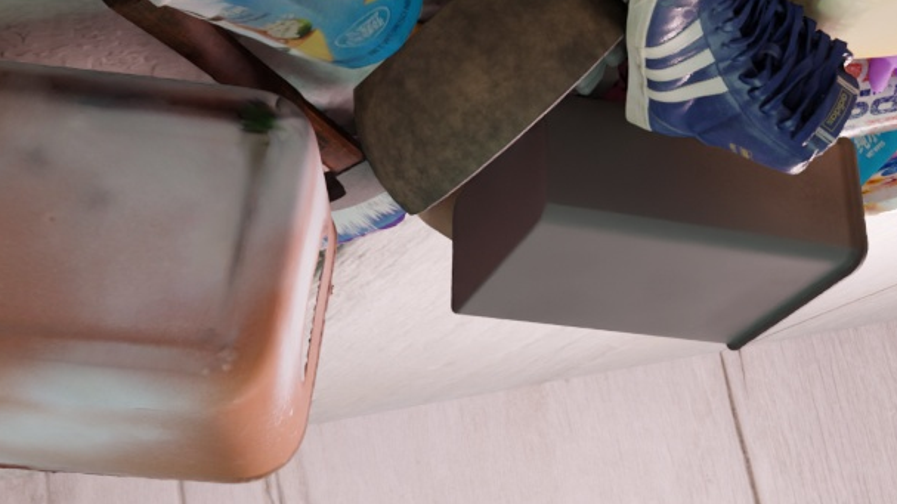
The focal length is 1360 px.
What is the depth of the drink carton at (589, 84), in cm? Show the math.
Opposite edges: (416, 33), (626, 58)
Real size ≈ 13.3 cm
Apparent size = √((626 − 416)² + (58 − 33)²) = 211 px
Depth = focal length × real size / apparent size = 1360 × 13.3 / 211 = 85.7 cm
